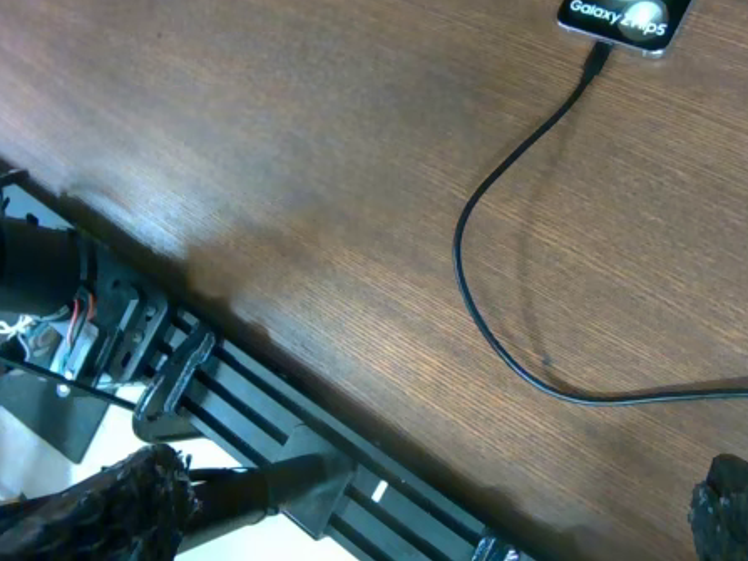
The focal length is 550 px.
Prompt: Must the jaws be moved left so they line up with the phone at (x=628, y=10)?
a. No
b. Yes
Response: a

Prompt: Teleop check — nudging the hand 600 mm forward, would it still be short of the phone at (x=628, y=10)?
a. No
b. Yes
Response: a

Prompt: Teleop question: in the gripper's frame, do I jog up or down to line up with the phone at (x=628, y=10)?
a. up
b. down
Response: a

